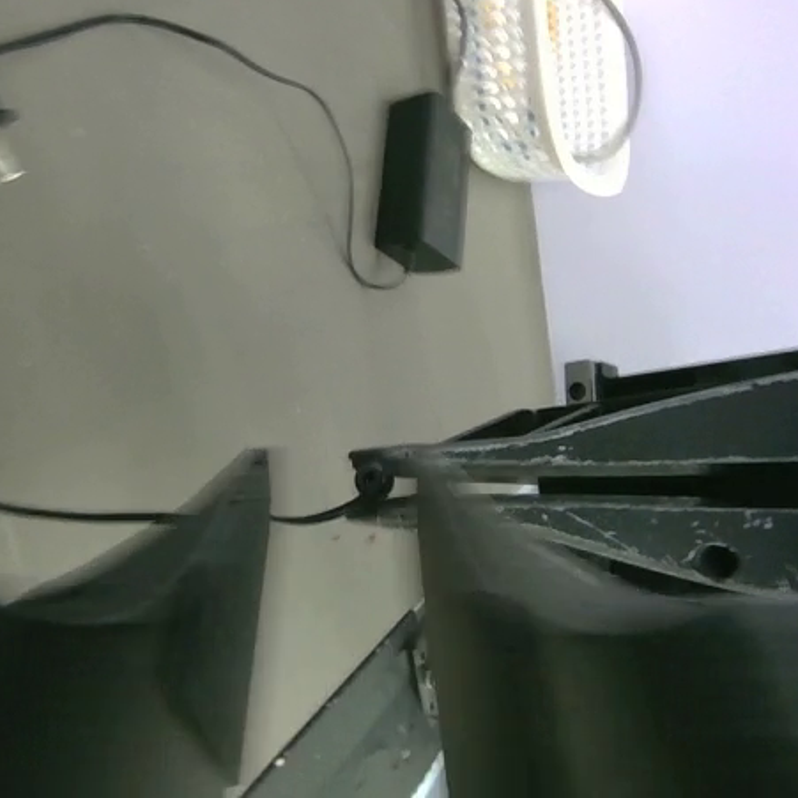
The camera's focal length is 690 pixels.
Question: left or right to line up w/ the basket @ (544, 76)?
[1] left
[2] right
Answer: [2] right

Question: Estimate the left/right move needed to align the gripper with the black power brick.
[1] 5 cm to the right
[2] 5 cm to the left
Answer: [1] 5 cm to the right

Question: How far ahead along the tool axis is the black power brick from the TCP?
[1] 13 cm
[2] 28 cm
Answer: [2] 28 cm

